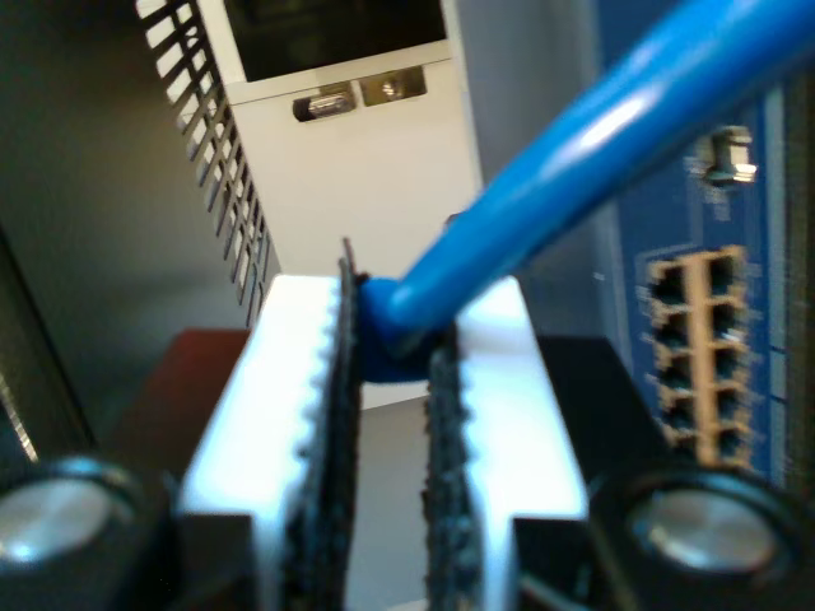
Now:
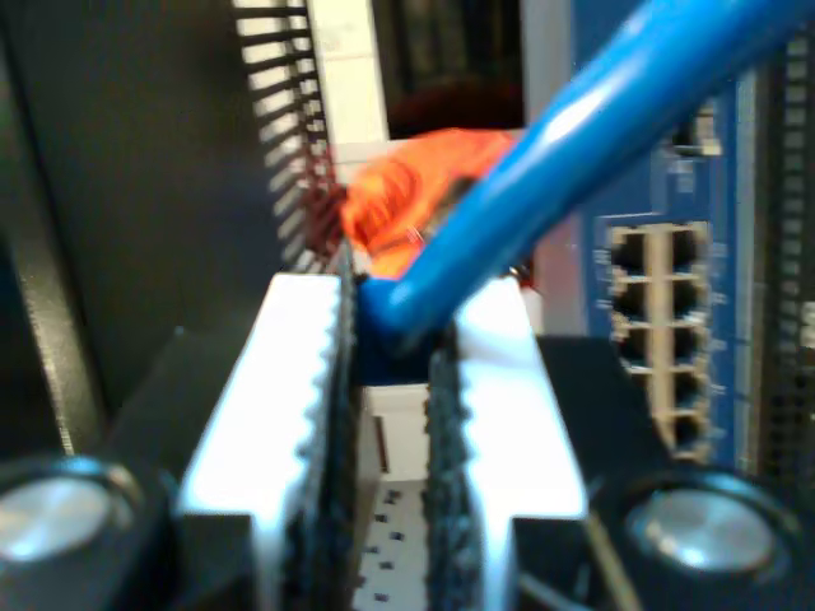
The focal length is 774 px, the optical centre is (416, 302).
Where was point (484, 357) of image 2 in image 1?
moved
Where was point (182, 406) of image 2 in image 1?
on the gripper
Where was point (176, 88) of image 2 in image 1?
[116, 129]
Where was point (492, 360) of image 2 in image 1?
moved
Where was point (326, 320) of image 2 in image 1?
moved
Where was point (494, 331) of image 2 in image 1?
moved
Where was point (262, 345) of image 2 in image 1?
on the gripper
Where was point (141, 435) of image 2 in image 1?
on the gripper
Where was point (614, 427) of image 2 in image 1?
on the gripper
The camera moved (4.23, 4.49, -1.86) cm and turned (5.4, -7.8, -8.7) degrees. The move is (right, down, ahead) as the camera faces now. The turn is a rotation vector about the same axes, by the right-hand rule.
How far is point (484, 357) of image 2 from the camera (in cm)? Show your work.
Same point in image 1: it moved, so can't triangulate
Estimated depth ≈ 8.8 cm
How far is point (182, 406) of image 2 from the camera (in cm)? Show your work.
Same point in image 1: it moves with the camera, so can't triangulate
Estimated depth ≈ 7.8 cm
